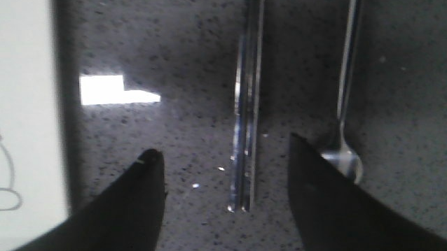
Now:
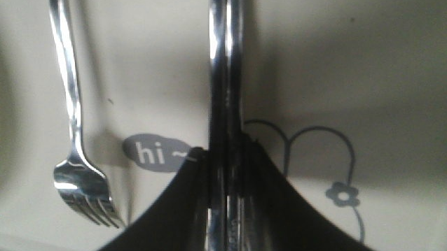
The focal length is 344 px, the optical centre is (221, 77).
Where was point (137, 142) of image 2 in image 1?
out of view
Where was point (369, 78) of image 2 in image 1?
out of view
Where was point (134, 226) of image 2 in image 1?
on the gripper
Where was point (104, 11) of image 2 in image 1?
out of view
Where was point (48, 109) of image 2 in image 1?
out of view
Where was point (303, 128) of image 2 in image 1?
out of view
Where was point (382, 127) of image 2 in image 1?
out of view
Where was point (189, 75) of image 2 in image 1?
out of view
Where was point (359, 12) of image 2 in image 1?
out of view
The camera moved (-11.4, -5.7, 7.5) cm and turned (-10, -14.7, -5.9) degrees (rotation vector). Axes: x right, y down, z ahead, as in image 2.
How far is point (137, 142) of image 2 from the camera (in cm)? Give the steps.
In image 1: out of view, so can't triangulate
Estimated depth: about 14.0 cm
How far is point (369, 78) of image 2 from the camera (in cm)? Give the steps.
In image 1: out of view, so can't triangulate
Estimated depth: about 11.0 cm
